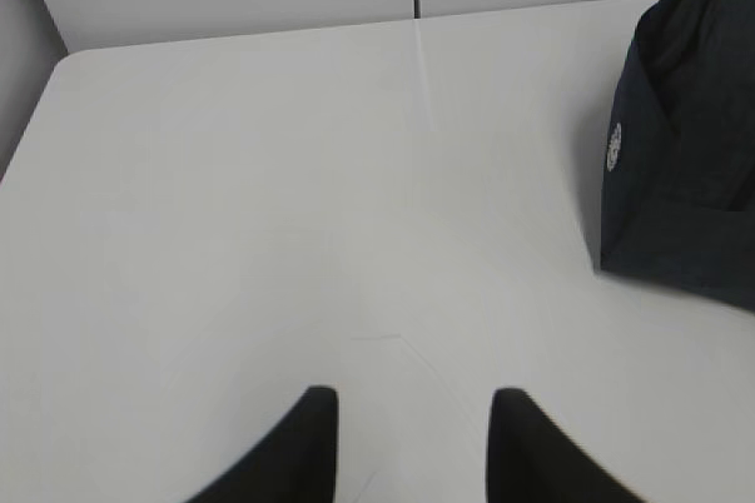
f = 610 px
- Where is the bag seen at (703, 214) left-right relative to the gripper fingers, and how far?
- Looks like 18.5 centimeters right.
- How far in front of the end effector tip, along its axis, is the bag seen at (703, 214)?
- 27.0 centimeters.
